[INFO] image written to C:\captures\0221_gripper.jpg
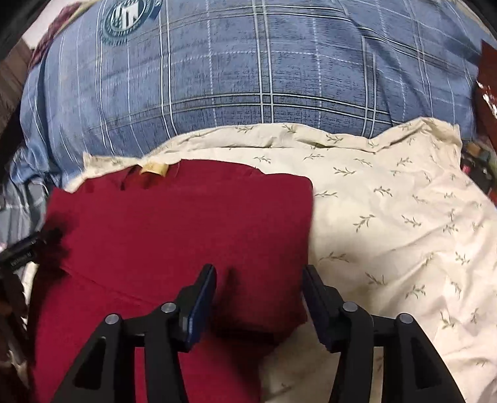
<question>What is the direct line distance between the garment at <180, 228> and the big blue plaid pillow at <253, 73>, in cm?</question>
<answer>It's about 22.9 centimetres.</answer>
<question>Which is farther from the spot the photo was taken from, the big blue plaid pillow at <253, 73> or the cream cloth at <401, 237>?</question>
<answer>The big blue plaid pillow is the farther one.</answer>
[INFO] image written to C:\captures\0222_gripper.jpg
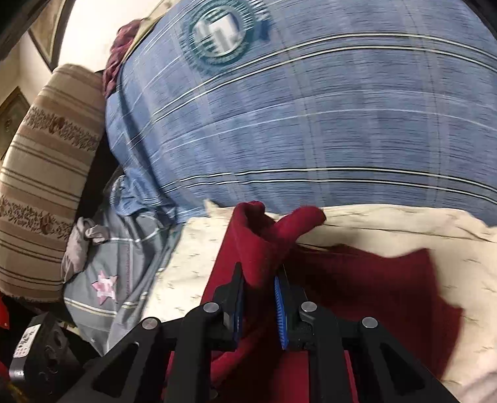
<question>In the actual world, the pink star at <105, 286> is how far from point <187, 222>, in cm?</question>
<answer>29.0 centimetres</answer>
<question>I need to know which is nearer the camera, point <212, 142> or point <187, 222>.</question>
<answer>It's point <212, 142>.</answer>
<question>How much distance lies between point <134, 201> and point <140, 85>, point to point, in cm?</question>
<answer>~30.1 centimetres</answer>
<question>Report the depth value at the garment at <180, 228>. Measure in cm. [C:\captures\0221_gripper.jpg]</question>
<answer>Its depth is about 17.0 centimetres.</answer>
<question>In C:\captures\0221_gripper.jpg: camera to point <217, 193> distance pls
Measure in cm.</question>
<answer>Around 19.2 centimetres.</answer>
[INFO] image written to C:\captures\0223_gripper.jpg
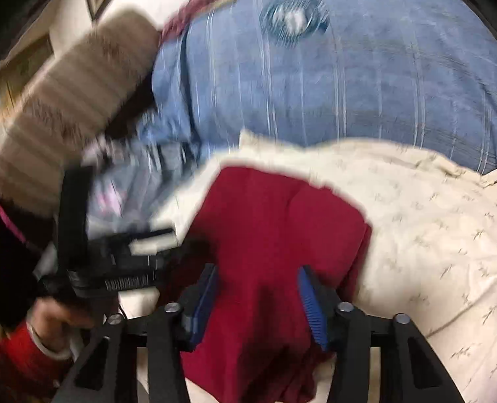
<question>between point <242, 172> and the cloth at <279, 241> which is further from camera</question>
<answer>I'd go with point <242, 172>.</answer>
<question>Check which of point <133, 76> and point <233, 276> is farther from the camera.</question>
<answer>Point <133, 76> is the more distant one.</answer>
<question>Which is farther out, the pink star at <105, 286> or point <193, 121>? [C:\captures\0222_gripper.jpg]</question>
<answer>The pink star at <105, 286> is deeper.</answer>
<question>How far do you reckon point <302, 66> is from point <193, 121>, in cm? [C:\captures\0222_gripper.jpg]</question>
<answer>Around 19.9 centimetres, point to point.</answer>
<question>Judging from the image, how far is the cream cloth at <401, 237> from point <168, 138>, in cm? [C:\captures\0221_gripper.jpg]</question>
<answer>About 35.0 centimetres.</answer>
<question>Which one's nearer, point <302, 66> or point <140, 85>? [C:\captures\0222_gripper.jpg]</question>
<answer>point <302, 66></answer>
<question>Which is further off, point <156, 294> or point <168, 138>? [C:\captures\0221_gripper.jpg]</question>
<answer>Point <168, 138> lies farther out.</answer>
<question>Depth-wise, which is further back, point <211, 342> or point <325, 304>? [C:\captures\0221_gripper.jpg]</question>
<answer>I'd go with point <211, 342>.</answer>
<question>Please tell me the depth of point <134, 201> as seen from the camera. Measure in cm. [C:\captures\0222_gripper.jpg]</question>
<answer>Point <134, 201> sits about 48.9 centimetres away.</answer>
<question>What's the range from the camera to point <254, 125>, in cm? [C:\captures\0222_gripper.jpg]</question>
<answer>Roughly 26.2 centimetres from the viewpoint.</answer>
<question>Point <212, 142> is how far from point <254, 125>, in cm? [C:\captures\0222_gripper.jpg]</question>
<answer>I get 8.4 centimetres.</answer>
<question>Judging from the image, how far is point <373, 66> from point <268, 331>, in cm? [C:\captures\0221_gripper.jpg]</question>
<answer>That's roughly 33.5 centimetres.</answer>
